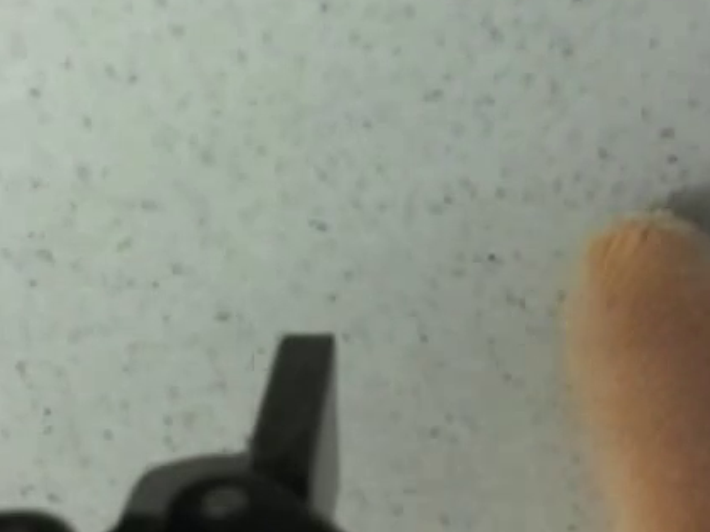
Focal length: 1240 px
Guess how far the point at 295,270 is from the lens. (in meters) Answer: Maybe 0.239 meters.
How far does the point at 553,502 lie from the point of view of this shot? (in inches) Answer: It's roughly 9.7 inches from the lens.
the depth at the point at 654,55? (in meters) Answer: That's 0.218 meters.
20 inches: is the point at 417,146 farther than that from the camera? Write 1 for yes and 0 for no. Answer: 0
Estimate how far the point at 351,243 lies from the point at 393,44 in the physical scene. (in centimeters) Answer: roughly 3.8 centimeters
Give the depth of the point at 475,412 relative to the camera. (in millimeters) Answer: Looks like 243 millimeters.
